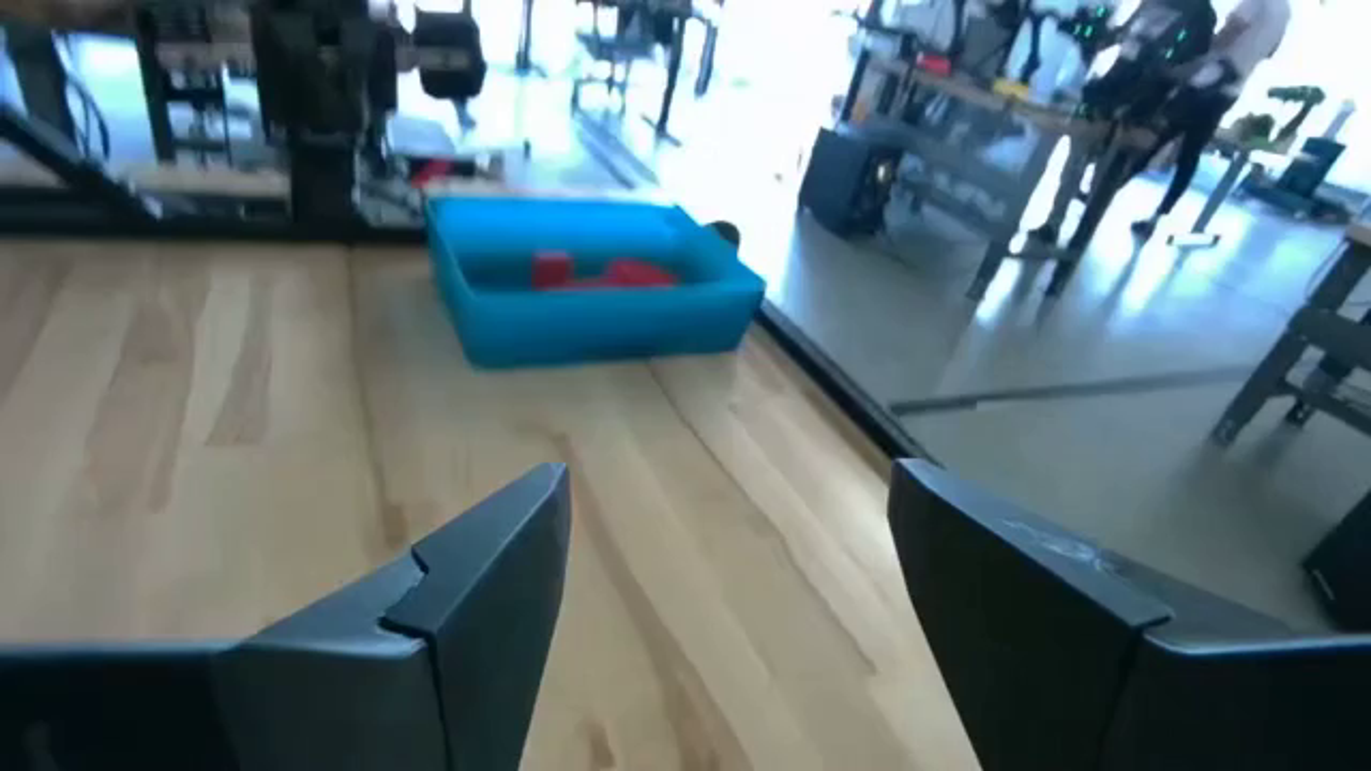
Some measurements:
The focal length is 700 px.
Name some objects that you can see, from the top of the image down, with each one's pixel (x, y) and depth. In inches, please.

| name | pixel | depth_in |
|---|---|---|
| wooden workbench | [984, 159] | 129.8 |
| black speaker box | [847, 185] | 133.2 |
| blue plastic bin | [483, 249] | 24.8 |
| red block | [551, 268] | 24.2 |
| wooden workbench | [198, 440] | 15.6 |

